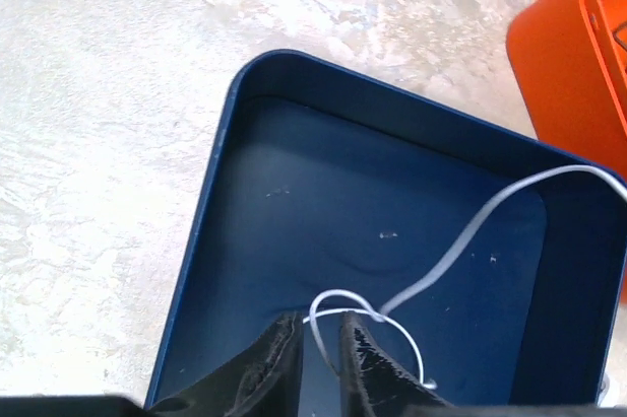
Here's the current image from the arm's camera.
Left or right of the gripper: the blue tray at <356, 171>? Answer: Right
I want to know the distance between the gripper fingertips and the orange tray at <568, 58>. Answer: Approximately 7.1 inches
how far do the fingers have to go forward to get to the blue tray at <356, 171> Answer: Approximately 3.7 inches
